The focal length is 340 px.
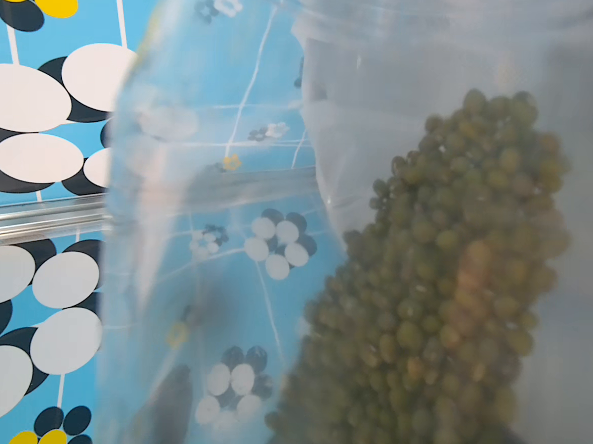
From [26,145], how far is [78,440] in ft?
1.114

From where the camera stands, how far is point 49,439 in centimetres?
41.2

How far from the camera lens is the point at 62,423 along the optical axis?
0.422 meters

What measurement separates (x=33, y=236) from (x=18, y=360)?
15.7cm

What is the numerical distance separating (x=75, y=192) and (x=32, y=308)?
0.162m

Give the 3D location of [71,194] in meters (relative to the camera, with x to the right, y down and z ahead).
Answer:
(-0.344, -0.042, 0.525)

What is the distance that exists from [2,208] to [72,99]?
0.211m

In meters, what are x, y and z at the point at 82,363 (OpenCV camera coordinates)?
(-0.271, 0.166, 0.454)

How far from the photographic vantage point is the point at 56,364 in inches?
17.46

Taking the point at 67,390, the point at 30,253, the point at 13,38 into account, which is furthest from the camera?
the point at 30,253

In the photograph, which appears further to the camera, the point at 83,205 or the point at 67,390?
the point at 83,205

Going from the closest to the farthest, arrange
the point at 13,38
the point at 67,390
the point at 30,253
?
the point at 13,38 < the point at 67,390 < the point at 30,253

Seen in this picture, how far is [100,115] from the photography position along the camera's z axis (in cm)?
43.5

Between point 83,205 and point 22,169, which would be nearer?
point 22,169

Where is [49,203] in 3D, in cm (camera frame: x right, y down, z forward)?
(-36.8, -2.8, 51.5)

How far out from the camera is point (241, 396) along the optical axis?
0.520 feet

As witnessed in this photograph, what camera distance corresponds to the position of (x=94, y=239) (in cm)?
52.1

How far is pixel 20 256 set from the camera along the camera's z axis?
0.479 meters

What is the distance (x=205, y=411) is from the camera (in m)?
0.078

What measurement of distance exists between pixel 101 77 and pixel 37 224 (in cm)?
24.3

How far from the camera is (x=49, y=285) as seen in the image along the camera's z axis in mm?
477

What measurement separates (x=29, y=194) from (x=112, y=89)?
0.695 ft
